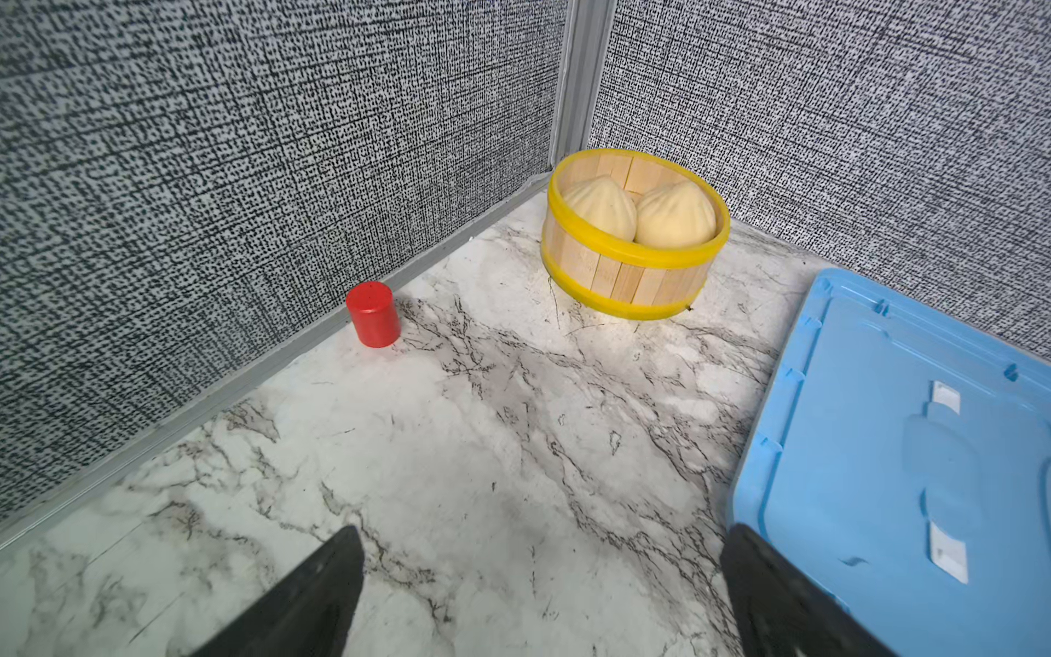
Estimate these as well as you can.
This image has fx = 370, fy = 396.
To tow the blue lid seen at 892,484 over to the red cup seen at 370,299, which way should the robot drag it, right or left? left
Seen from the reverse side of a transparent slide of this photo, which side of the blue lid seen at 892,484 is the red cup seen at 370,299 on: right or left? right
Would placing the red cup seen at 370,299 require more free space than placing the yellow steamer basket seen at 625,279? no
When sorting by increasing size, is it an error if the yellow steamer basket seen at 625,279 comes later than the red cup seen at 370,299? no
